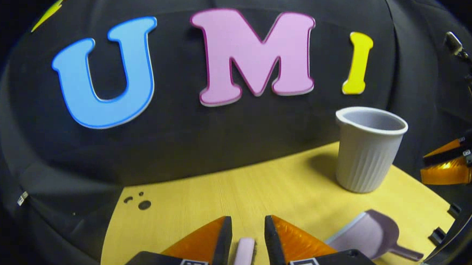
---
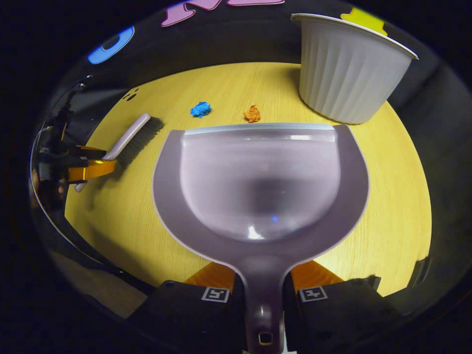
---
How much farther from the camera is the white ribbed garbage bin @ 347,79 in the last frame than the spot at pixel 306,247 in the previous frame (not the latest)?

5.8cm.

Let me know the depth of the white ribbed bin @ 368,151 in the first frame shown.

About 31.5cm.

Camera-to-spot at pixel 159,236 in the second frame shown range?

About 22.2cm.

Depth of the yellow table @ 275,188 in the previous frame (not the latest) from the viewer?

About 52.1cm.

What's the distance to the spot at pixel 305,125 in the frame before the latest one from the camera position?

About 54.1cm.

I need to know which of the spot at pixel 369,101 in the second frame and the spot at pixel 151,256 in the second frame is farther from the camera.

The spot at pixel 151,256 in the second frame.

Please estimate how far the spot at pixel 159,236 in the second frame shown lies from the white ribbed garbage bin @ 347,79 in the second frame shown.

About 39.6cm.

